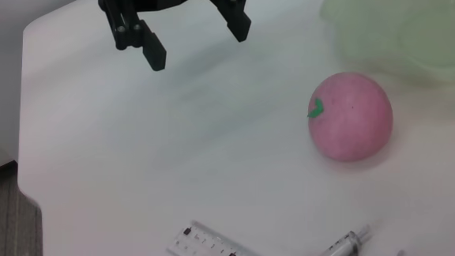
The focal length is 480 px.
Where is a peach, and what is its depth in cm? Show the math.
Pixel: (350, 117)
Endpoints: (350, 73), (350, 161)
Span in pixels = 161 - 73 = 88 px
Actual span ≈ 6.6 cm
Distance from the camera = focal length * actual span / span in pixels = 480 * 6.6 / 88 = 36.0 cm
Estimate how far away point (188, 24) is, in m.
0.616
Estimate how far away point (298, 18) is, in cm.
55.0
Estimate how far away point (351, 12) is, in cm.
46.2
